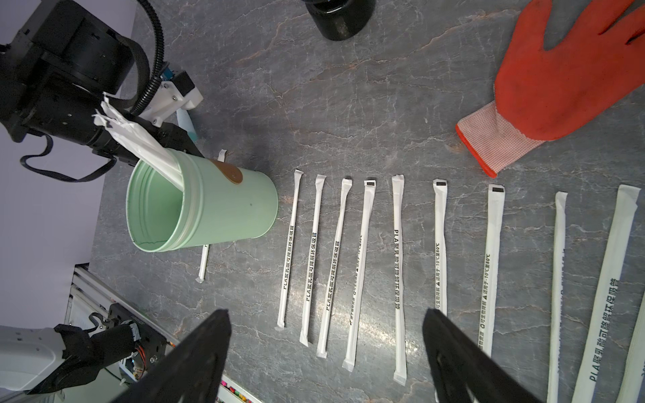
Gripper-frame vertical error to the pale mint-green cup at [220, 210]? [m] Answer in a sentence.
The up/down offset of the pale mint-green cup at [220, 210] from the tool axis, in the gripper's frame, is 0.044 metres down.
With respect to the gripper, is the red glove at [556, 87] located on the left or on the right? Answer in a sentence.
Compared with the jaws, the red glove at [556, 87] is off to the right.
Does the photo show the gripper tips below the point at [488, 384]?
No.
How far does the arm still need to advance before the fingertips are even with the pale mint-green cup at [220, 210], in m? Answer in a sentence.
The gripper's remaining advance to be level with the pale mint-green cup at [220, 210] is 0.165 metres.
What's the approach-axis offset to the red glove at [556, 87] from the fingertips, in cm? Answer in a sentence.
Counting only the direction the gripper points, the red glove at [556, 87] is ahead of the jaw tips by 18.4 centimetres.
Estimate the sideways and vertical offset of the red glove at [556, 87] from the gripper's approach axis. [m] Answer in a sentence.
To center the red glove at [556, 87] on the tool axis, the gripper moves 0.228 metres right and 0.078 metres up.
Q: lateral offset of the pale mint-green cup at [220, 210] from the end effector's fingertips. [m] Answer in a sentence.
Measured left/right from the fingertips, the pale mint-green cup at [220, 210] sits 0.123 metres left.
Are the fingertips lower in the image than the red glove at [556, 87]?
Yes.
